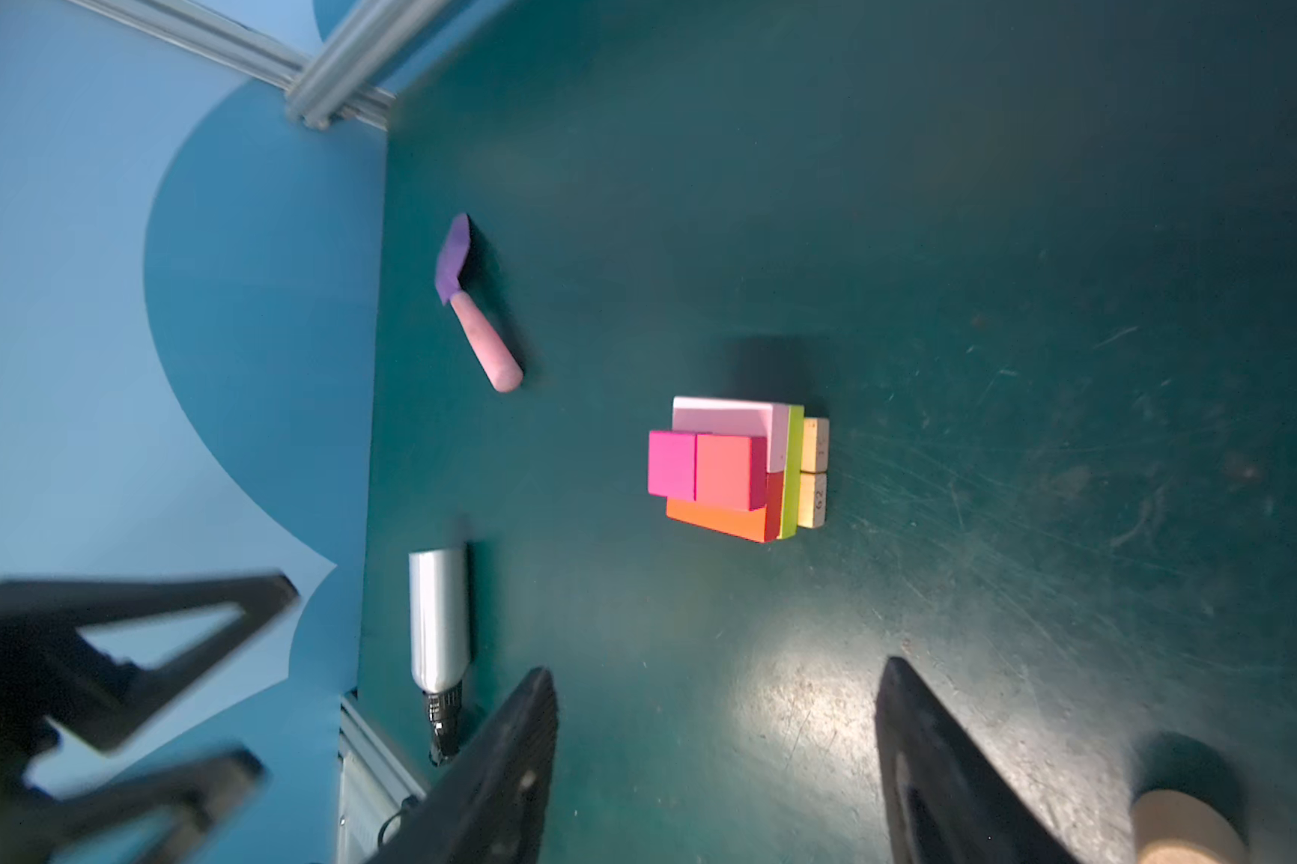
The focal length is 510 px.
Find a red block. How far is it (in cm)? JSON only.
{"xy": [730, 457], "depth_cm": 22.4}
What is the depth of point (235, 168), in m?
0.563
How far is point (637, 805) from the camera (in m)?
0.331
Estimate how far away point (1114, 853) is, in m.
0.184
